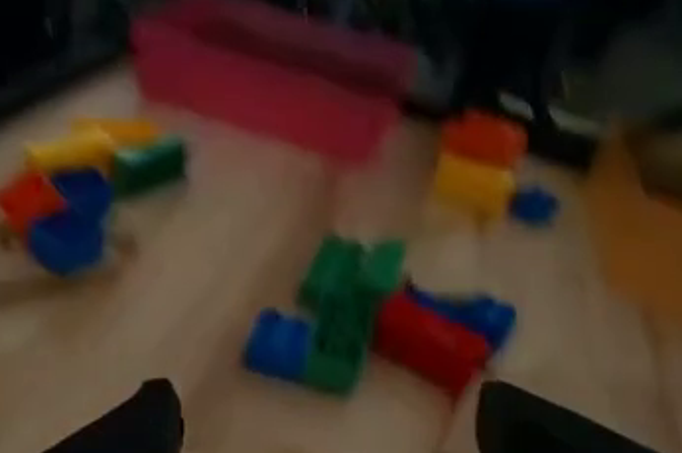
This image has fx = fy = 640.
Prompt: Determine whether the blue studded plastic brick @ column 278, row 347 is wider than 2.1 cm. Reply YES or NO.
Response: YES

